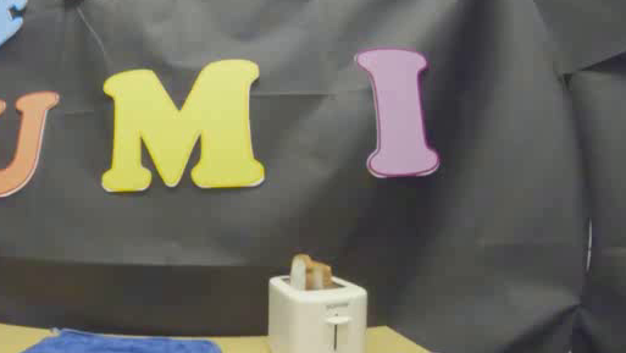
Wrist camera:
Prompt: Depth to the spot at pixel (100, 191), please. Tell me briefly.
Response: In this image, the depth of the spot at pixel (100, 191) is roughly 29.2 in.

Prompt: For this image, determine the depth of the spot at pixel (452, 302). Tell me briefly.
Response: The spot at pixel (452, 302) lies at roughly 29.8 in from the camera.

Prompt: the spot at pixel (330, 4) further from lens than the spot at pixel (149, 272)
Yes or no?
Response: yes

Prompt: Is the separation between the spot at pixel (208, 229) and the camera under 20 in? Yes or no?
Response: no

